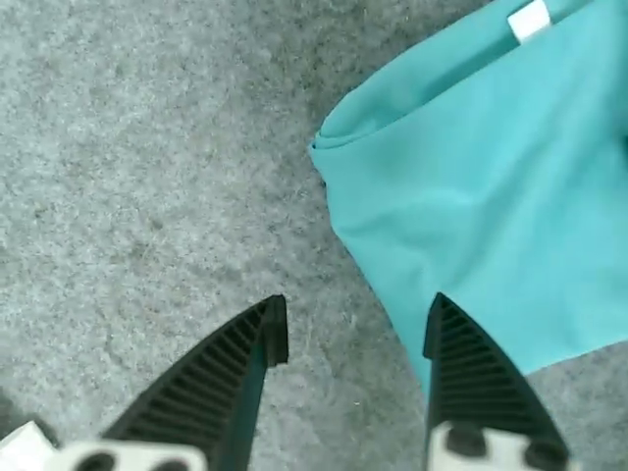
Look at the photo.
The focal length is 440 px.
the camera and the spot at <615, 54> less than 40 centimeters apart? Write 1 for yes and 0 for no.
1
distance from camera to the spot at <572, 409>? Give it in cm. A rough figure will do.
Looks like 24 centimeters.
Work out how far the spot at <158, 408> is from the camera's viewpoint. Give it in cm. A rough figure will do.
9 centimeters.
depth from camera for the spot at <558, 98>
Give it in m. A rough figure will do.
The depth is 0.18 meters.
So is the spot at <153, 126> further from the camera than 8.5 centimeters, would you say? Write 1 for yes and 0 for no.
1
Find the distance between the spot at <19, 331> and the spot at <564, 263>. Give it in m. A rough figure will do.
Somewhere around 0.27 meters.
